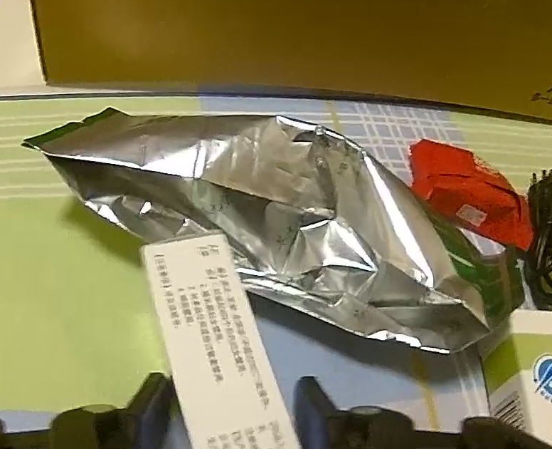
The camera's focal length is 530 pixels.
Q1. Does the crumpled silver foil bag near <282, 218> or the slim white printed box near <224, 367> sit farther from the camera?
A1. My answer is the crumpled silver foil bag.

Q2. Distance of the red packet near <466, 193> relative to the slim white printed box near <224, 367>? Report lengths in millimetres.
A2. About 148 millimetres.

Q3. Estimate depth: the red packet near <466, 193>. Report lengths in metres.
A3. It's roughly 0.230 metres from the lens.

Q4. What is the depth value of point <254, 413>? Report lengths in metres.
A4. Looks like 0.126 metres.

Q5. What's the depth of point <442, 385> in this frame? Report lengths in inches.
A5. I'd estimate 7.3 inches.

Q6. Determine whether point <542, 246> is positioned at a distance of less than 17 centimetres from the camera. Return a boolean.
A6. False

